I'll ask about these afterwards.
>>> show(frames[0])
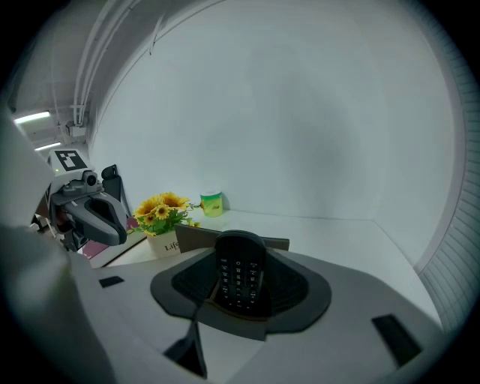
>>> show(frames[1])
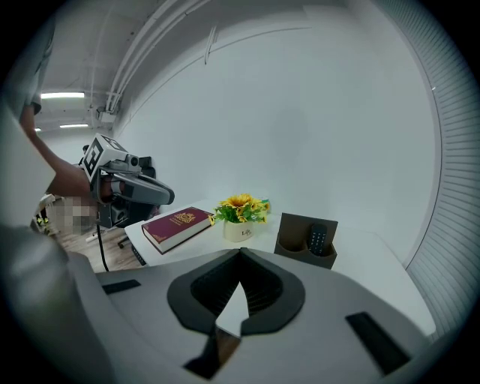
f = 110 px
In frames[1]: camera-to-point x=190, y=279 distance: 55 mm
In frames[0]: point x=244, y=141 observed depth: 419 mm
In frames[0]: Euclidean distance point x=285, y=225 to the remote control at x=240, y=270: 330 mm
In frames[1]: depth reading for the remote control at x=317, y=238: 246 mm
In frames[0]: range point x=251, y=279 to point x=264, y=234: 266 mm
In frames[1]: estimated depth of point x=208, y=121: 761 mm
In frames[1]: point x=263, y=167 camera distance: 650 mm
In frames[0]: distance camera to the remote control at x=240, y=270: 102 mm
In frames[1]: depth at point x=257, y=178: 677 mm
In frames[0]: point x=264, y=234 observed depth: 355 mm
